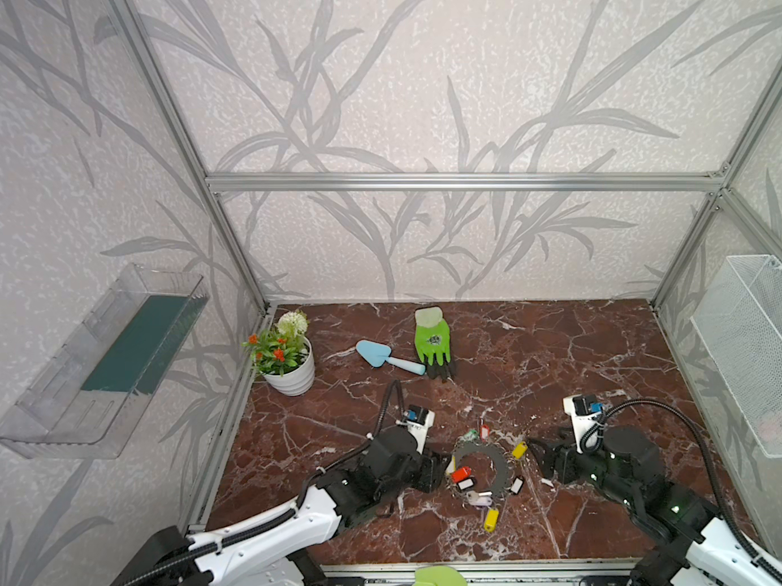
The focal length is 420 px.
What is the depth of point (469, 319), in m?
1.195
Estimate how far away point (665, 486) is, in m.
0.602
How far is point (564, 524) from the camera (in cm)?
84.1
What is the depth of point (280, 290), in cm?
123.4
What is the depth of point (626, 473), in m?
0.585
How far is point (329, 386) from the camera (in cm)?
105.2
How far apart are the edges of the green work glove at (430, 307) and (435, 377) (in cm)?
22.6
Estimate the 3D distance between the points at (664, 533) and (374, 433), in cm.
42.0
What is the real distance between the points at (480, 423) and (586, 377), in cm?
30.9
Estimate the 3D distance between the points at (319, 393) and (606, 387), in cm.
72.2
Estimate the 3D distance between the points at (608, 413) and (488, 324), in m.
0.563
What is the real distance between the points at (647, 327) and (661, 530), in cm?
75.0
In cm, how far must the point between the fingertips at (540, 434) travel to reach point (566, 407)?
10.6
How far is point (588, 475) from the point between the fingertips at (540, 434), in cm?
13.1
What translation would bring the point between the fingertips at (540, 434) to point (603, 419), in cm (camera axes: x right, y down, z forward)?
7.1, -5.1, -11.9
